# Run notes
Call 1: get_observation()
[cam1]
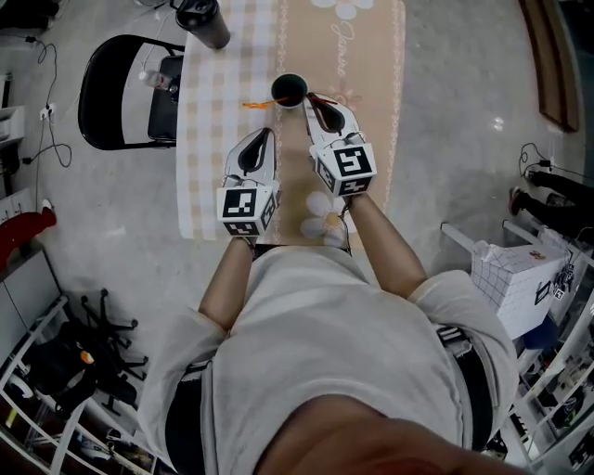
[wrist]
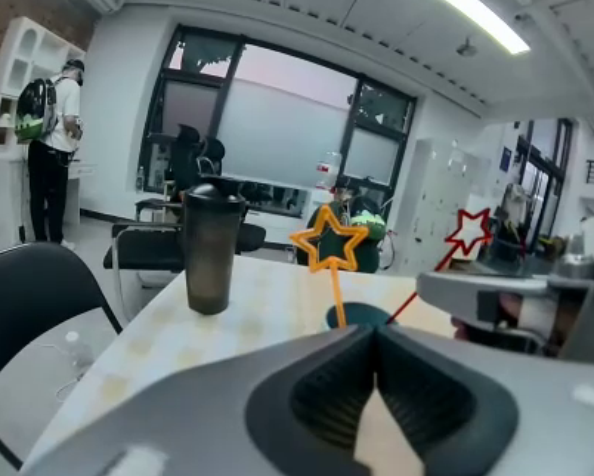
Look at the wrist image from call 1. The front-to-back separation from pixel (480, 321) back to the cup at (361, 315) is 13.0 cm.
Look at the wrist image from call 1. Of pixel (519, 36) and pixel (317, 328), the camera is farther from pixel (519, 36).
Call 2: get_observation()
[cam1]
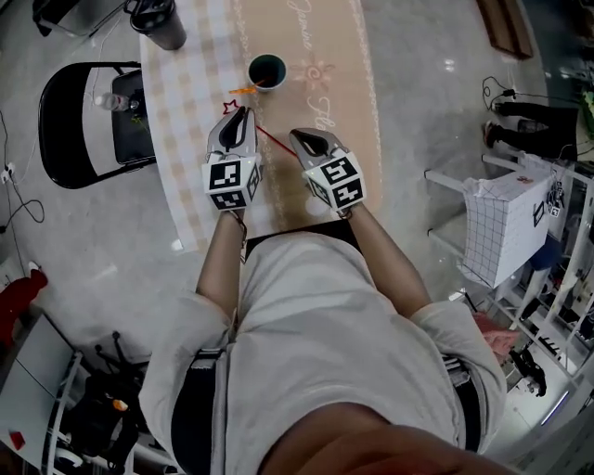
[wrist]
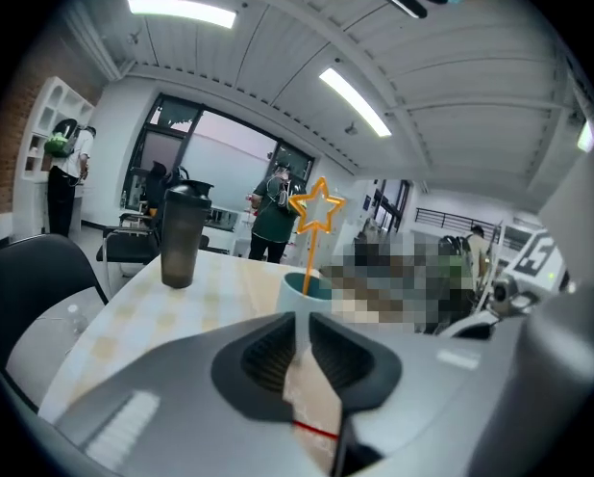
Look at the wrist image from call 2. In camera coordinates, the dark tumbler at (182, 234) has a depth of 22.9 cm.
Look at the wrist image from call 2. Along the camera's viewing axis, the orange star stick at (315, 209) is 280.3 cm out.
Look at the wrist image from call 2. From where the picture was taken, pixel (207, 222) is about 260.4 cm away.
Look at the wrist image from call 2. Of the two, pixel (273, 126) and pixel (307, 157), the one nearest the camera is pixel (273, 126).
